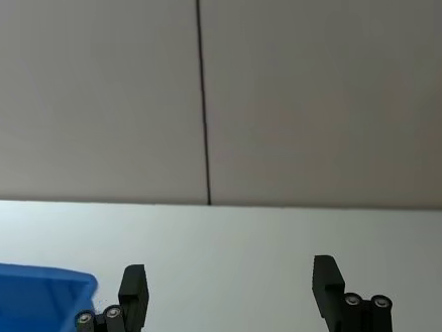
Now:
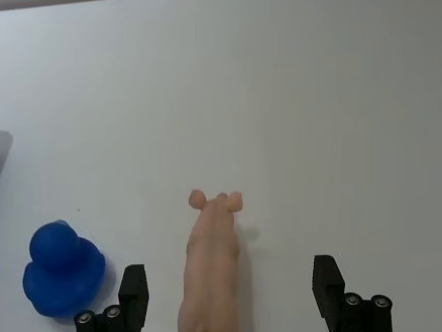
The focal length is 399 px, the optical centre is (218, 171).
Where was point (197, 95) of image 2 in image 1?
[267, 308]
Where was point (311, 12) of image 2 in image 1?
[364, 243]
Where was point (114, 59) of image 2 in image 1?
[204, 262]
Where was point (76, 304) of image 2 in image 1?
out of view
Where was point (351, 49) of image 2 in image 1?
[397, 284]
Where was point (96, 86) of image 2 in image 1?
[188, 285]
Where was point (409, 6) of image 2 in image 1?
out of view
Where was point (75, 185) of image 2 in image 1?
out of view
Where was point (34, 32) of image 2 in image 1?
[146, 227]
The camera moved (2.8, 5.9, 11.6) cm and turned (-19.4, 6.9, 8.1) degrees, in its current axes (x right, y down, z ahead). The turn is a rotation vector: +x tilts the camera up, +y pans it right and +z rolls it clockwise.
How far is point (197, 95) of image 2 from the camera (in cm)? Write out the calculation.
In image 1: (267, 308)
Lens distortion: small
Corrected for the turn = (267, 308) rotated by (19.4, -6.9, -8.1) degrees = (226, 163)
Disparity in y = 163 - 95 = 68 px
Pixels from centre = 163 - 171 = -8 px
Depth = (focal length * move down - pixels from centre * move ahead) / disparity = (399 * 5.9 - (-8) * 11.6) / 68 = (2354.1 - (-92.8)) / 68 = 2446.9 / 68 = 36.0 cm
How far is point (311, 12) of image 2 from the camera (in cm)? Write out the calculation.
In image 1: (364, 243)
Lens distortion: small
Corrected for the turn = (364, 243) rotated by (19.4, -6.9, -8.1) degrees = (311, 89)
Disparity in y = 89 - 12 = 77 px
Pixels from centre = 89 - 171 = -82 px
Depth = (focal length * move down - pixels from centre * move ahead) / disparity = (399 * 5.9 - (-82) * 11.6) / 77 = (2354.1 - (-951.2)) / 77 = 3305.3 / 77 = 42.9 cm
